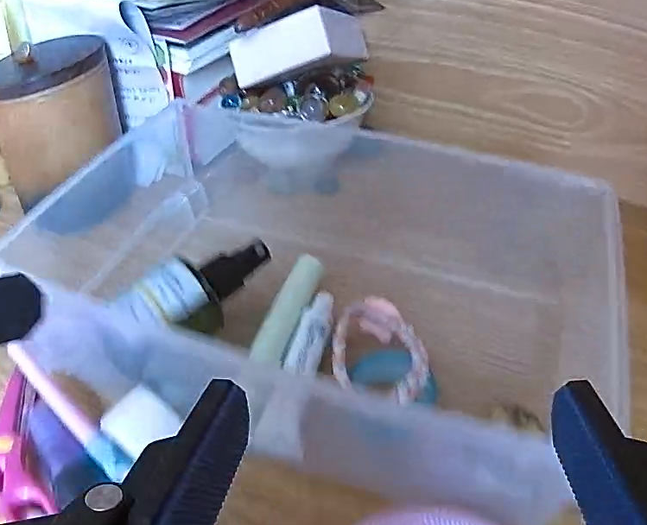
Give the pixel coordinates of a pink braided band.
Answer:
[376,330]

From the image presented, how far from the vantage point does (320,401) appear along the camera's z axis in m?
0.160

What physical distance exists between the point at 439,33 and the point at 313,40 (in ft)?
0.310

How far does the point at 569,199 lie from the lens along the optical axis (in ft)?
0.811

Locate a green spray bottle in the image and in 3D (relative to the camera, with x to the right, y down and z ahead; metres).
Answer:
(192,286), at (-0.060, 0.011, 0.238)

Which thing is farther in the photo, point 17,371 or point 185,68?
point 185,68

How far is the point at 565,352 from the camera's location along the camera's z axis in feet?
0.805

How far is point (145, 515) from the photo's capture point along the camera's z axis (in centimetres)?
7.3

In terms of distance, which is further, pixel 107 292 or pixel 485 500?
pixel 107 292

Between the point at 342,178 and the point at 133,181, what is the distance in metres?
0.120

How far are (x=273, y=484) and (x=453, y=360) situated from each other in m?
0.107

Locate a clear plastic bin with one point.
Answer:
(586, 220)

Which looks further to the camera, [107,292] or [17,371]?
[107,292]

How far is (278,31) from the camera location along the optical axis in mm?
323

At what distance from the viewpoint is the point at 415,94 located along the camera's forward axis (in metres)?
0.382

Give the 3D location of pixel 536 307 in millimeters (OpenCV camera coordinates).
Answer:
(117, 25, 277)

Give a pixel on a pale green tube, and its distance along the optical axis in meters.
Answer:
(288, 307), 0.263 meters

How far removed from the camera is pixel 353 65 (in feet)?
1.236

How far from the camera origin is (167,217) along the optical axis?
0.325 metres

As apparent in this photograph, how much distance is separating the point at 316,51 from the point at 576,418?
0.285 m

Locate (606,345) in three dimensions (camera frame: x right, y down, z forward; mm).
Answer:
(101, 31, 172)
